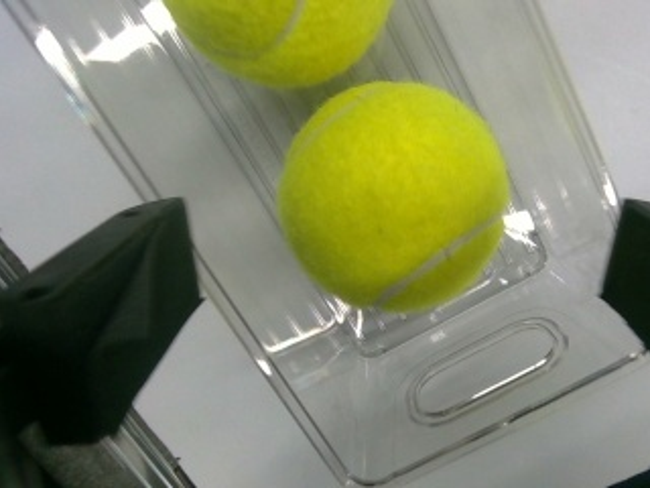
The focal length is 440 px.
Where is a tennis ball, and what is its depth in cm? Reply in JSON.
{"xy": [395, 194], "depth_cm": 10.9}
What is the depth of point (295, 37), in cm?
11.5
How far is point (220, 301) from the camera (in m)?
0.186
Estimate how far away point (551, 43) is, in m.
0.165
